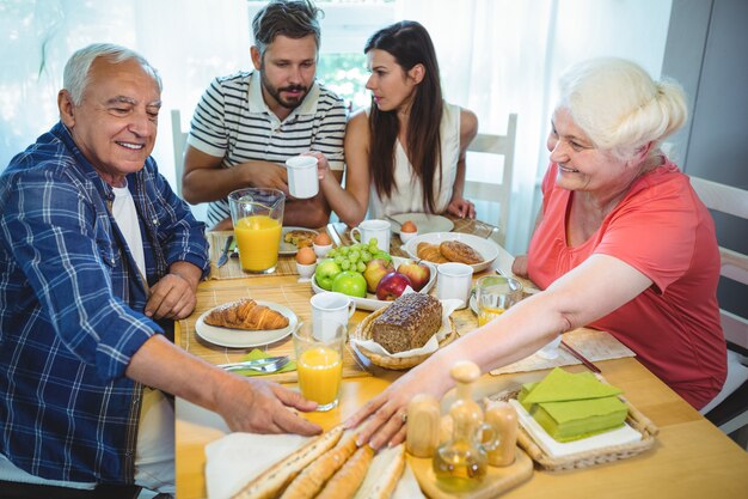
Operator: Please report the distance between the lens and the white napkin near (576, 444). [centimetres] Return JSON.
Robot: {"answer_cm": 166.2}
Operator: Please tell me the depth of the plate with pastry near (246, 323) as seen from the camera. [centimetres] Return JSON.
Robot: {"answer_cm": 203.5}
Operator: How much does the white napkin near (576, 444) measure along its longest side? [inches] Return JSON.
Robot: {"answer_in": 7.7}
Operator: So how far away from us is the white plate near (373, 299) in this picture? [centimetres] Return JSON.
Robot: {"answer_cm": 214.1}
